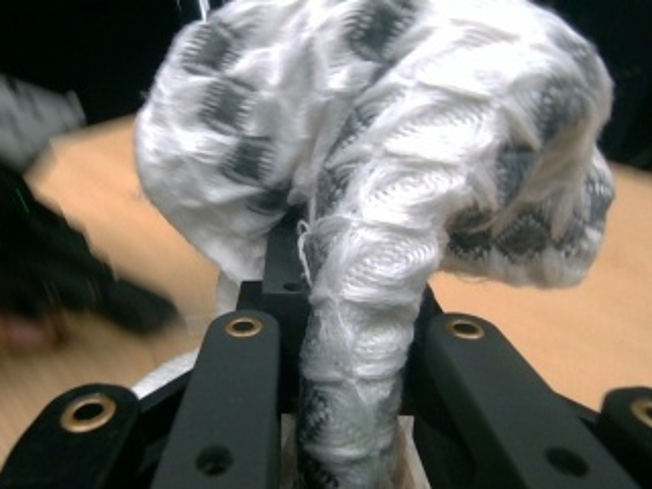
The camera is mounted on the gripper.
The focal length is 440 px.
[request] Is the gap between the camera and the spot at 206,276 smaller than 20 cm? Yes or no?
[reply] No
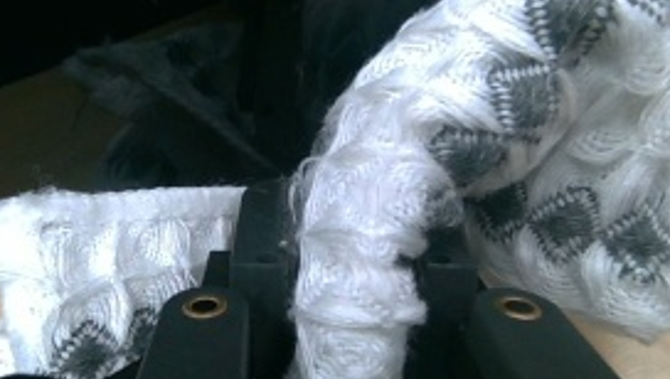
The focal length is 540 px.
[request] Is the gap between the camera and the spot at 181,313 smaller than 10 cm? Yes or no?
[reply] Yes
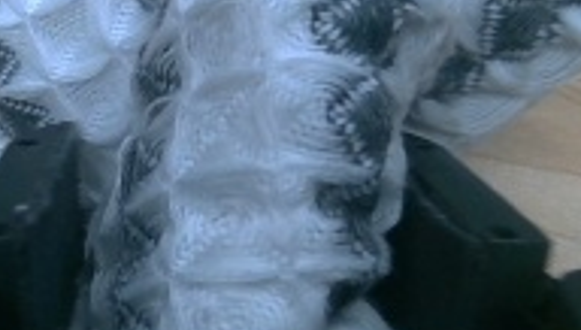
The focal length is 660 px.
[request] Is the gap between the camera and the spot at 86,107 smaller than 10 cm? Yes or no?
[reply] Yes
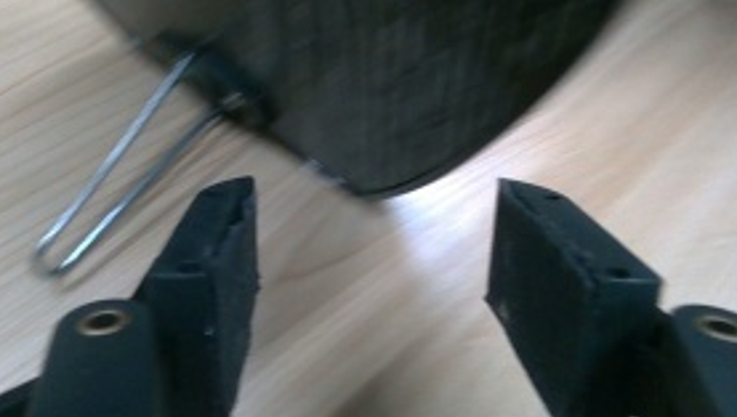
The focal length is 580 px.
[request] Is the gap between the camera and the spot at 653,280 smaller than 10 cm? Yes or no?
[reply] Yes
